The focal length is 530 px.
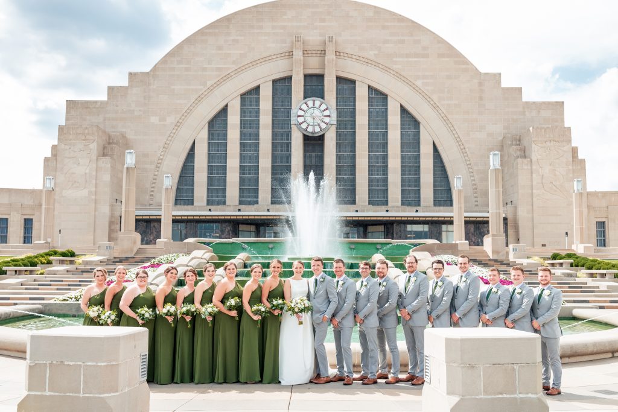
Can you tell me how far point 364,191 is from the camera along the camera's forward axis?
40.2 m

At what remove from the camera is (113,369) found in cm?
554

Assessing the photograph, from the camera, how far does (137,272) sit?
7754 millimetres

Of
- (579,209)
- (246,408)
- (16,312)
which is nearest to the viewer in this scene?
(246,408)

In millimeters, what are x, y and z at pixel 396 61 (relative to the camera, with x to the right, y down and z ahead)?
(6767, -11240, 41500)

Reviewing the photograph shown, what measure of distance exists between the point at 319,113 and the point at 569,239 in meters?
19.8

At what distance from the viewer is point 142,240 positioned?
3841cm

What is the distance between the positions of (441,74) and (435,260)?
35.8 meters

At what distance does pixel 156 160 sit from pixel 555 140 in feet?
94.5

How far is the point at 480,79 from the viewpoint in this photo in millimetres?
41188

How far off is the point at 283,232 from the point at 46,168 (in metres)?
17.6

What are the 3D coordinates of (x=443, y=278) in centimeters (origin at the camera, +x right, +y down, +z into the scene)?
(209, 113, 834)

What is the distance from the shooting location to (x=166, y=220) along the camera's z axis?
104 feet

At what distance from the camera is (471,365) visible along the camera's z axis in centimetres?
551

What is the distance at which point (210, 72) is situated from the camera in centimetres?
4138

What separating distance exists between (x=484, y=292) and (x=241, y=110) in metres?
35.3

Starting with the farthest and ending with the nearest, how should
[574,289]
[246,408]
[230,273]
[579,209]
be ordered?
[579,209], [574,289], [230,273], [246,408]

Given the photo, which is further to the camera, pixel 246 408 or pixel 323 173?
pixel 323 173

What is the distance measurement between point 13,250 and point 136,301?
29979 mm

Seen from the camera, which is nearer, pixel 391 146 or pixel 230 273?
pixel 230 273

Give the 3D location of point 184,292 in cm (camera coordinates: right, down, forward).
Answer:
(-181, 126, 782)

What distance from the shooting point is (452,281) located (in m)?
8.70

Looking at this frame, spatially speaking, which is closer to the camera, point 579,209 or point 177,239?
point 579,209
